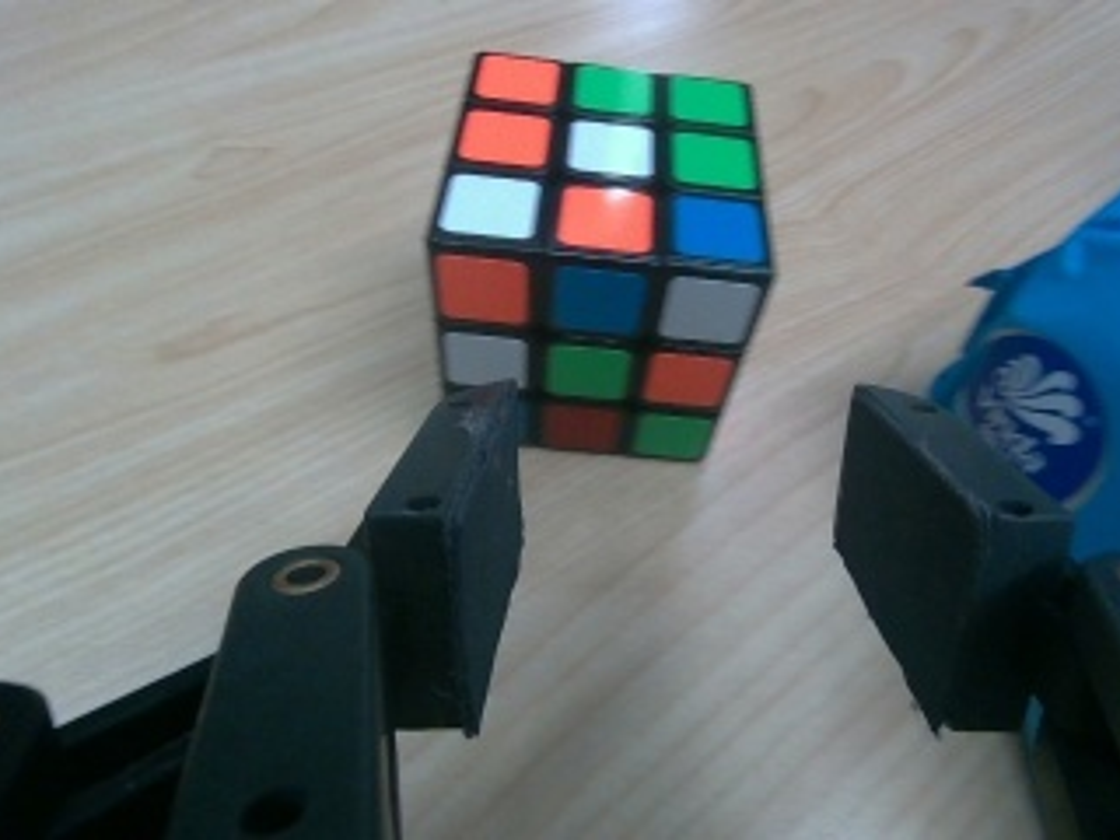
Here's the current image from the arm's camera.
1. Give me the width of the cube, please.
Roughly 5.5 cm.
